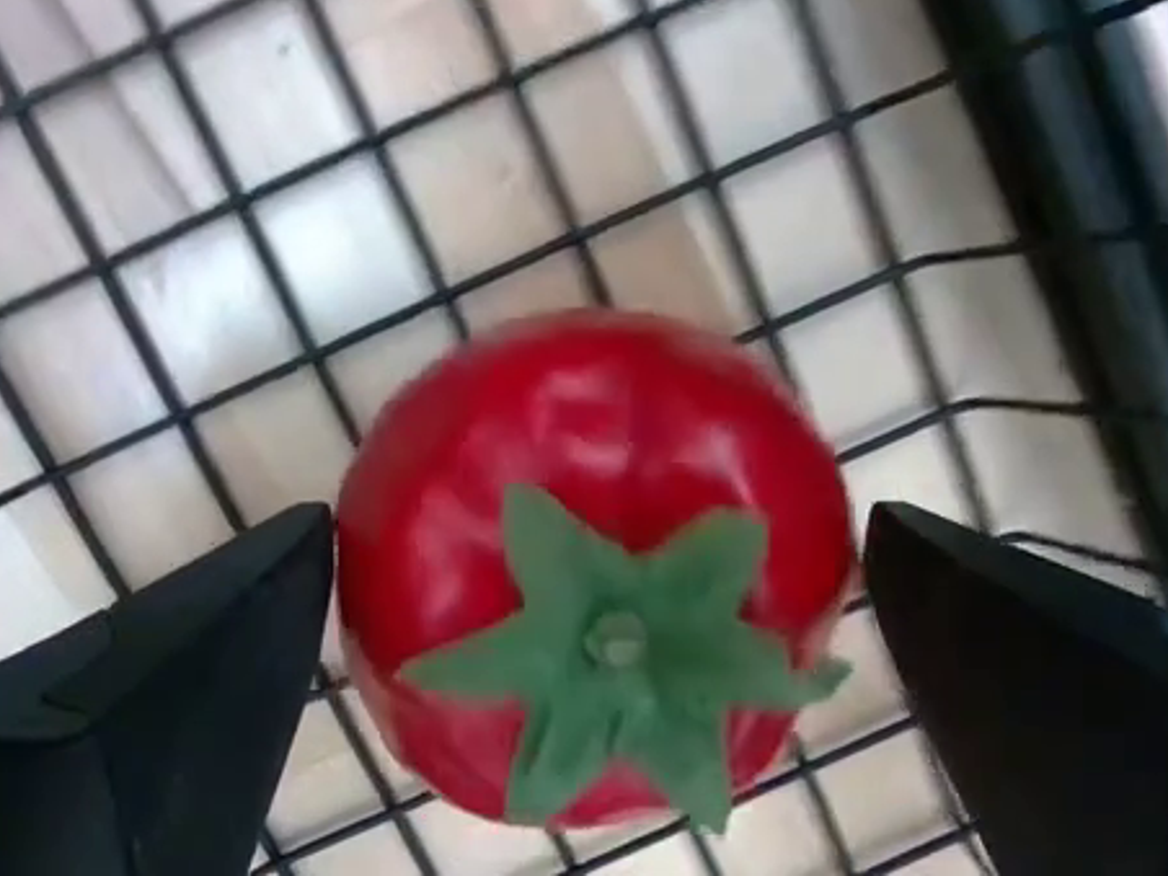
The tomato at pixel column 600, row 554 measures 6.1 cm across.
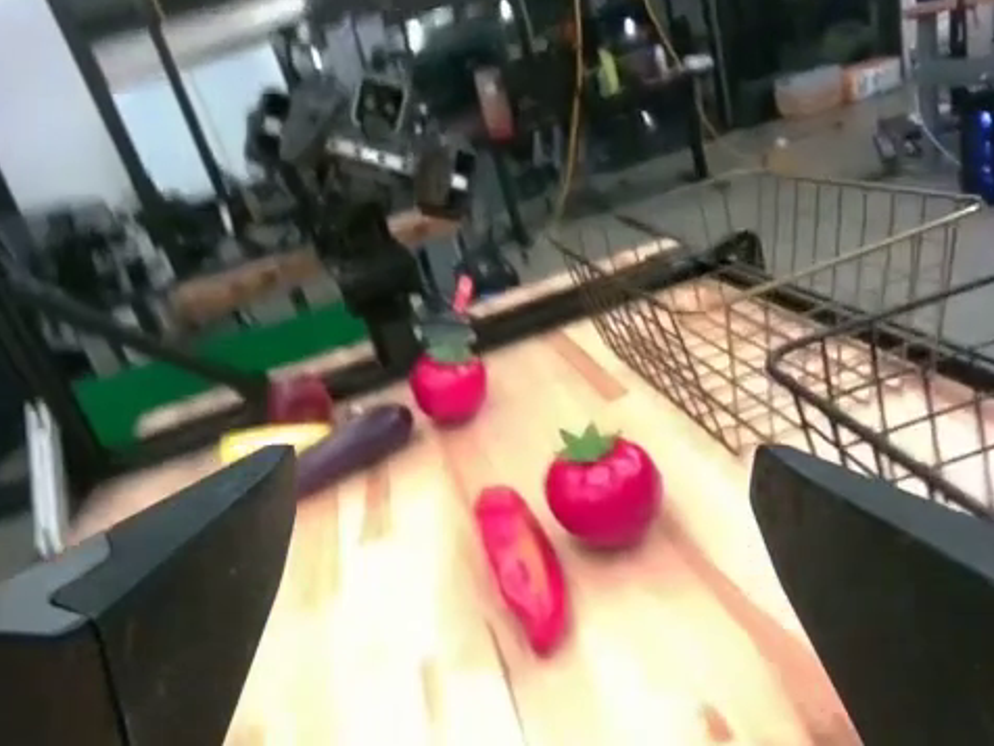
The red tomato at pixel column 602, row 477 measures 6.6 cm across.
